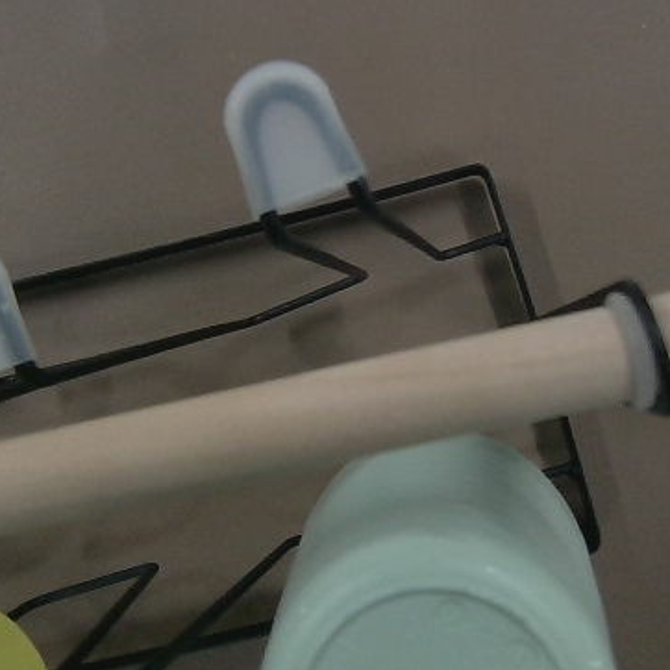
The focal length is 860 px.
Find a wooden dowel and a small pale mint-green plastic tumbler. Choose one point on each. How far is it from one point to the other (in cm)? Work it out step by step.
Wooden dowel: at (509, 378), depth ≈ 12.1 cm
Small pale mint-green plastic tumbler: at (443, 574), depth ≈ 12.8 cm
Offset across the image ≈ 3.2 cm
Depth offset = 12.8 - 12.1 = 0.7 cm
Straight-line distance = sqrt(offset across the image^2 + depth offset^2) = sqrt(3.2^2 + 0.7^2) = 3.3 cm
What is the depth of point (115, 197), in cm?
31.7
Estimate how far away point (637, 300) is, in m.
0.121
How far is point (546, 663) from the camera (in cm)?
12.6
